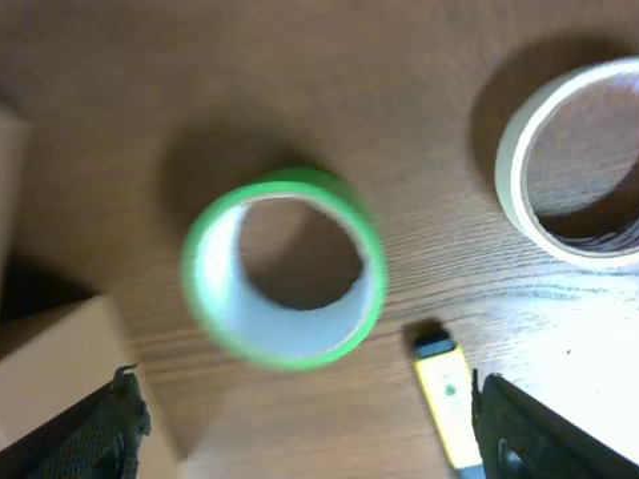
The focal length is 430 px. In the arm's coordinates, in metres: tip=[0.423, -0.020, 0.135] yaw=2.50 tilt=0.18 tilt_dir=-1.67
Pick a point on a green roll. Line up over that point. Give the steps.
Green roll: at (286, 338)
Where the gripper would land: (338, 229)
Offset right in the picture ≈ -0.024 m
Offset up in the picture ≈ -0.052 m
Picture right, in the arm's axes = (cos(yaw), sin(yaw)) = (cos(2.50), sin(2.50)) = (-0.801, 0.598)
Picture up, in the arm's axes = (-sin(yaw), cos(yaw)) = (-0.598, -0.801)
Move = offset right × picture right + offset up × picture up = -0.024 × (-0.801, 0.598) + (-0.052) × (-0.598, -0.801) = (0.050, 0.027) m
Goal = tip + move = (0.423, -0.020) + (0.050, 0.027) = (0.473, 0.007) m
Length of the move = √(0.050² + 0.027²) = 0.057 m
Lined up to begin with (within 0.02 m)? 0.057 ≥ 0.02, so no
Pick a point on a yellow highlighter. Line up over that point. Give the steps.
Yellow highlighter: at (443, 377)
Where the gripper would land: (338, 229)
Offset right in the picture ≈ 0.061 m
Offset up in the picture ≈ -0.080 m
Picture right, in the arm's axes = (cos(yaw), sin(yaw)) = (cos(2.50), sin(2.50)) = (-0.801, 0.598)
Picture up, in the arm's axes = (-sin(yaw), cos(yaw)) = (-0.598, -0.801)
Move = offset right × picture right + offset up × picture up = 0.061 × (-0.801, 0.598) + (-0.080) × (-0.598, -0.801) = (-0.001, 0.101) m
Goal = tip + move = (0.423, -0.020) + (-0.001, 0.101) = (0.422, 0.081) m
Length of the move = √((-0.001)² + 0.101²) = 0.101 m
Lined up to begin with (within 0.02 m)? 0.101 ≥ 0.02, so no
